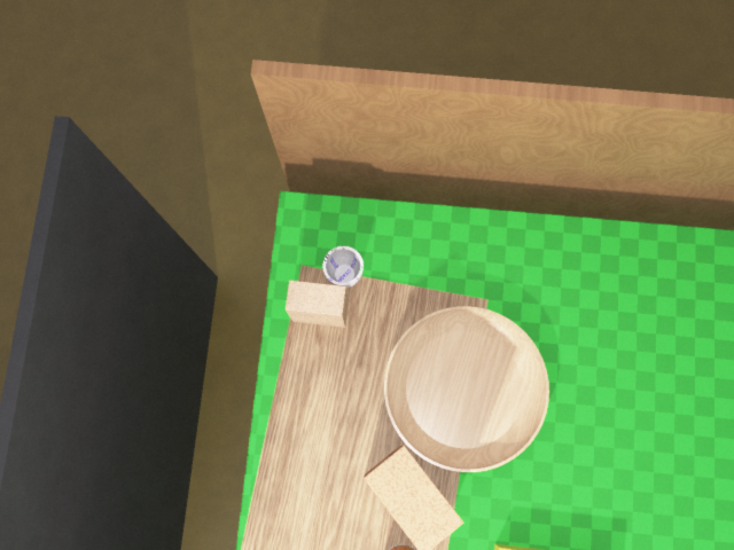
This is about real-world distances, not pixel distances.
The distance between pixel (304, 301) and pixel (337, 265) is 5.4 in.
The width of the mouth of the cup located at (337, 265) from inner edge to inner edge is 2.0 in.
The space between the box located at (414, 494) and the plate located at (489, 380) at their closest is 0.3 in.
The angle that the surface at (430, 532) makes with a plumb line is 90 deg.
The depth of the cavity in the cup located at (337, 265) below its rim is 2.4 in.
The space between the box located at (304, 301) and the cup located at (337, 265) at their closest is 0.4 in.
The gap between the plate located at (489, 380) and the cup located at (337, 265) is 4.1 in.
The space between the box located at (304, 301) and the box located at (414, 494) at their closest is 7.8 in.
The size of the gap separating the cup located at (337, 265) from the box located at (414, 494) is 9.7 in.
